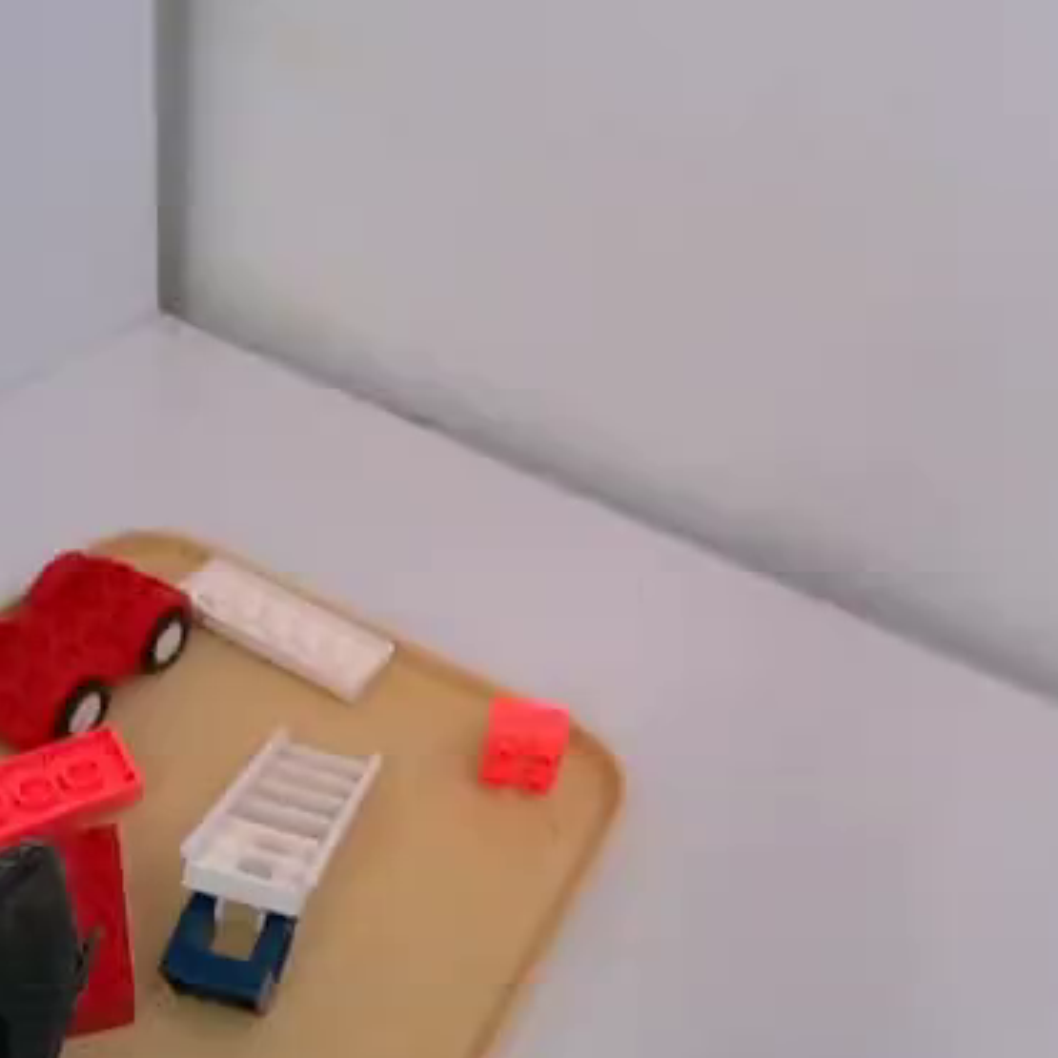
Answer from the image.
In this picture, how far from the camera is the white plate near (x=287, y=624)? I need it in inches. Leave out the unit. 19.3
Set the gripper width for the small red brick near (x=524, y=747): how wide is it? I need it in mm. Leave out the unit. 33
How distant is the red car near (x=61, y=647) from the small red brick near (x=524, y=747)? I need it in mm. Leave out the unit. 183
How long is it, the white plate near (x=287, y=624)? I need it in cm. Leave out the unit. 9.9
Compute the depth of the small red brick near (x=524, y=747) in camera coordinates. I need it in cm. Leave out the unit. 44.5
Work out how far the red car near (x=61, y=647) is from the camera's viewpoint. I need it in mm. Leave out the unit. 429
